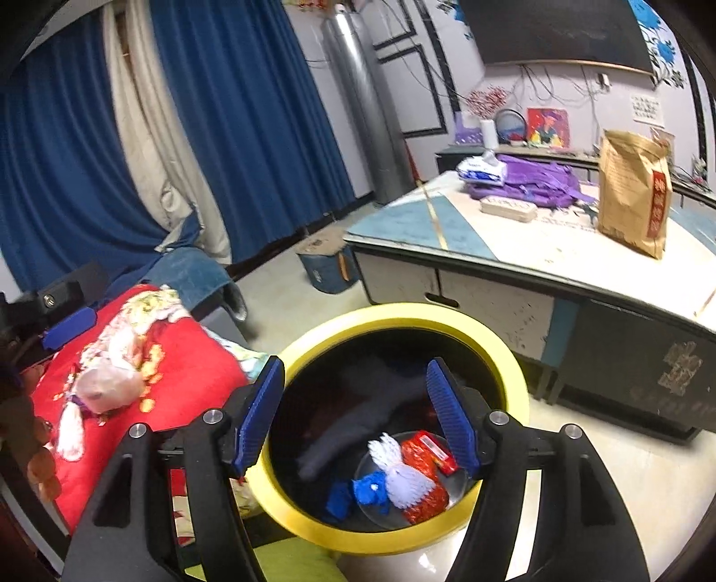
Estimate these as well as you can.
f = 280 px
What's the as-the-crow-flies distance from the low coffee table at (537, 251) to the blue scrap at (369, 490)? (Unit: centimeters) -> Approx. 54.5 cm
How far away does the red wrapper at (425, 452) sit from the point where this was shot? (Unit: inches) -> Approx. 14.5 in
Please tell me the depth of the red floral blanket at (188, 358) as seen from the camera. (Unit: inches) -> Approx. 9.5 in
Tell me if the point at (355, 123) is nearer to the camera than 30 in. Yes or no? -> No
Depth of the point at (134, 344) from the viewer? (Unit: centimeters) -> Approx. 27.3 cm
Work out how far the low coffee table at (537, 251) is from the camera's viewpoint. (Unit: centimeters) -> Approx. 47.1 cm
